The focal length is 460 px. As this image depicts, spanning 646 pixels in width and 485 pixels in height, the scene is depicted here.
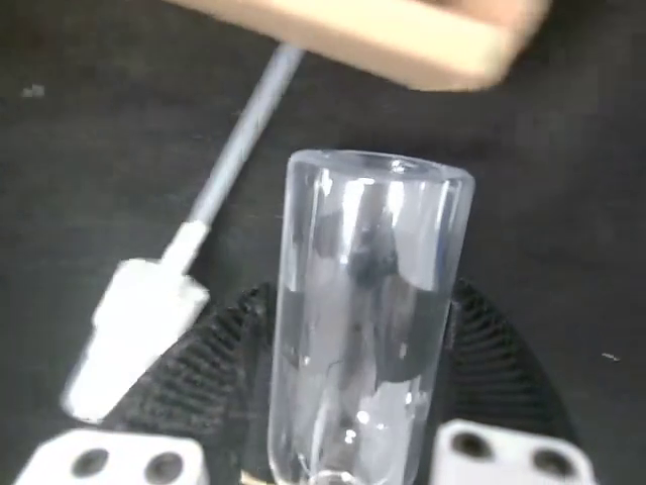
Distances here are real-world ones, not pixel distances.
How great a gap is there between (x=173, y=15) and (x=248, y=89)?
0.084 ft

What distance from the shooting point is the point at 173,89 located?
0.402 ft

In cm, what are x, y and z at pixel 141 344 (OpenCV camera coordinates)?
(-5.0, 3.0, 13.1)

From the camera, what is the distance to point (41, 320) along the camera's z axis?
0.468 feet

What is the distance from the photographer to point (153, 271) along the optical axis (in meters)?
0.13

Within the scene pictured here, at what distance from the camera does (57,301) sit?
0.14 meters

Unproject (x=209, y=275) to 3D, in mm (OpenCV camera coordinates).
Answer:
(-33, 11, 138)

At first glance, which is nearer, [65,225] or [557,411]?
[557,411]

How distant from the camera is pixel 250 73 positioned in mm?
122

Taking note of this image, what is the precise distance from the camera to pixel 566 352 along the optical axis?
14.5 cm

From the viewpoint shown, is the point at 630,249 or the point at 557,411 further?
the point at 630,249

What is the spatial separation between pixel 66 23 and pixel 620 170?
0.16 meters

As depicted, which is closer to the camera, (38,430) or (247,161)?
(247,161)

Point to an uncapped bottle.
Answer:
(368, 232)

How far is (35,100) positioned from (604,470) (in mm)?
213

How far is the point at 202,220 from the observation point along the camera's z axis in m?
0.13

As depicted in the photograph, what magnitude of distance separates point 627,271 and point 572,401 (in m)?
0.05

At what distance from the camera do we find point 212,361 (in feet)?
0.33
